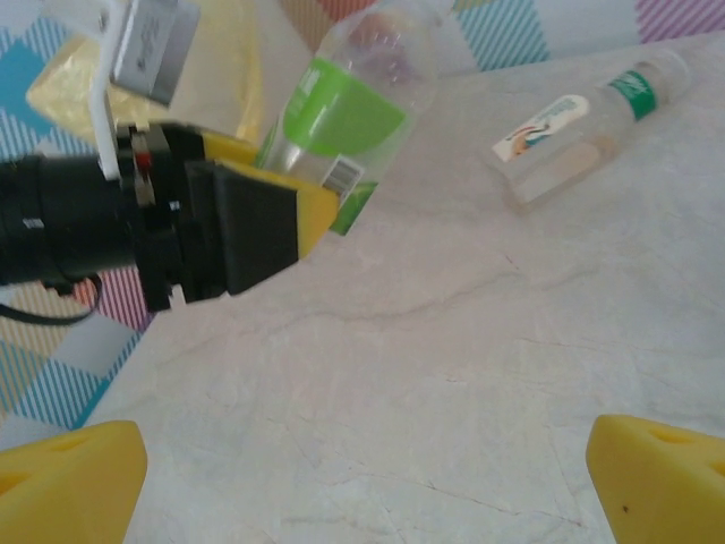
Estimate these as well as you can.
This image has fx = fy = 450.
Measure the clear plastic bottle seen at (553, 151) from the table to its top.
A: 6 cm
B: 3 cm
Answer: A: 6 cm
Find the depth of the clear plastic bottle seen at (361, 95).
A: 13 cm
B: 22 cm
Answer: B: 22 cm
